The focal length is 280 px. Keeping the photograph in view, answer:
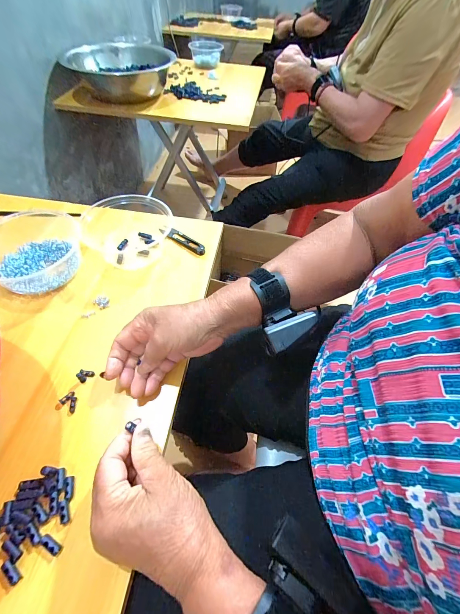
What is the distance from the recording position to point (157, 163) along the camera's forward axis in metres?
1.522

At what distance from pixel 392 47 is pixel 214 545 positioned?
101.0cm

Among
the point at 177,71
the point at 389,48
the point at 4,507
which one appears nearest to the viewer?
the point at 4,507

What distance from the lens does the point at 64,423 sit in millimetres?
299

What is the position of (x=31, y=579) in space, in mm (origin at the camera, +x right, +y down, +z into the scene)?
(-165, 227, 230)

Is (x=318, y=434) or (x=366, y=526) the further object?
(x=318, y=434)

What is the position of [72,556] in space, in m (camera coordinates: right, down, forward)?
(-0.138, 0.218, 0.241)

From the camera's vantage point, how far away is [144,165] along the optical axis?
1.430m

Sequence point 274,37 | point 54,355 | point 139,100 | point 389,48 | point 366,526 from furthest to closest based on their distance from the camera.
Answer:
point 274,37, point 139,100, point 389,48, point 54,355, point 366,526

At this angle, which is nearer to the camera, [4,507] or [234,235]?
[4,507]

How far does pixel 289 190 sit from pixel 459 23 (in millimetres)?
517

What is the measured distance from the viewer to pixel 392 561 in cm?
19.9

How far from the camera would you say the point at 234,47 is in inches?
61.78

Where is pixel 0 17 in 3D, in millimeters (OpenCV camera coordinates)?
(-555, -699, 665)

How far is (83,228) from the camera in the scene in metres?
0.460

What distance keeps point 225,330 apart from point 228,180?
1.358 meters

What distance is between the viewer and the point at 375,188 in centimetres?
97.1

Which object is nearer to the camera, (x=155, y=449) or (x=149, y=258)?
(x=155, y=449)

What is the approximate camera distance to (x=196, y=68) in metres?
1.019

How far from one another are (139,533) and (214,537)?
56 millimetres

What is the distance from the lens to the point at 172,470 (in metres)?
0.236

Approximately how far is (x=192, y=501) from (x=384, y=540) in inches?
5.72

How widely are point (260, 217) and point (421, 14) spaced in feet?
2.049
